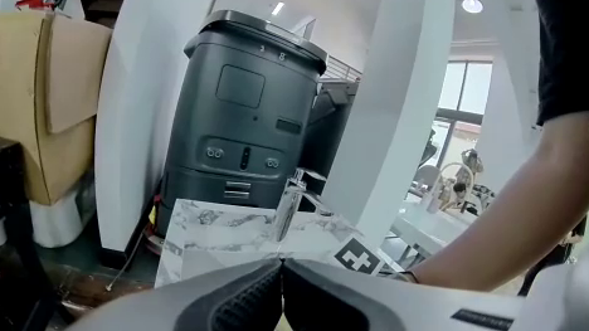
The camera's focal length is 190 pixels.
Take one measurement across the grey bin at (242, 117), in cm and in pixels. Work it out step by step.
Actual size ≈ 51.4 cm
Opposite edges: (174, 119), (303, 141)
Apparent size = sqrt((303 - 174)^2 + (141 - 119)^2) = 131 px
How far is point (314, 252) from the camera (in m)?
0.408
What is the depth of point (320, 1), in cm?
259.7
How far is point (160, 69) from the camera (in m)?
0.673
